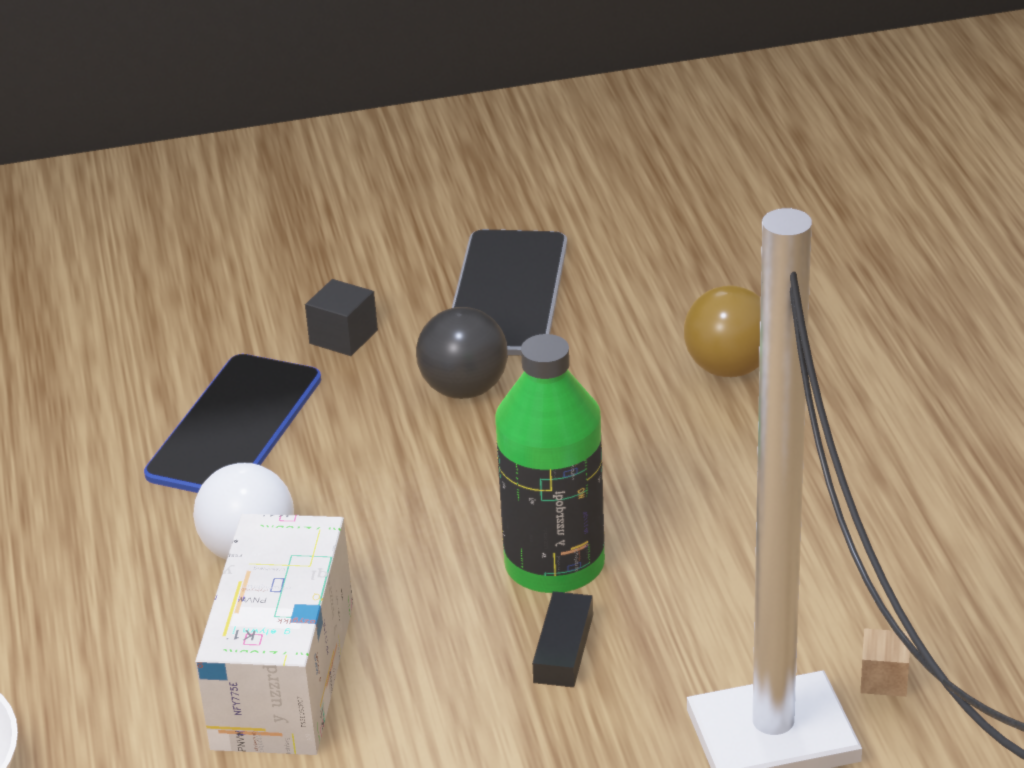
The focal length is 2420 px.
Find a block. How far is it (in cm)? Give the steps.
Position in the image: (341, 317)
Opposite edges: (305, 307), (377, 328)
Size in the image = sqrt((377 - 305)^2 + (328 - 307)^2) = 75 px
Physical size: about 5.9 cm
Distance = focal length * physical size / size in the image = 2420 * 5.9 / 75 = 190.4 cm
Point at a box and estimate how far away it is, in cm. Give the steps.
Position in the image: (276, 634)
Opposite edges: (245, 751), (302, 516)
Size in the image = sqrt((302 - 245)^2 + (751 - 516)^2) = 242 px
Physical size: about 15.6 cm
Distance = focal length * physical size / size in the image = 2420 * 15.6 / 242 = 156.0 cm
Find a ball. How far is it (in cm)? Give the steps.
Position in the image: (235, 501)
Opposite edges: (197, 531), (278, 478)
Size in the image = sqrt((278 - 197)^2 + (531 - 478)^2) = 97 px
Physical size: about 6.4 cm
Distance = focal length * physical size / size in the image = 2420 * 6.4 / 97 = 159.7 cm
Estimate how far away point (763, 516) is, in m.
1.357
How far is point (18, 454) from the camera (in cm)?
173.3
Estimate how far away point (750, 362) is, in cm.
173.8
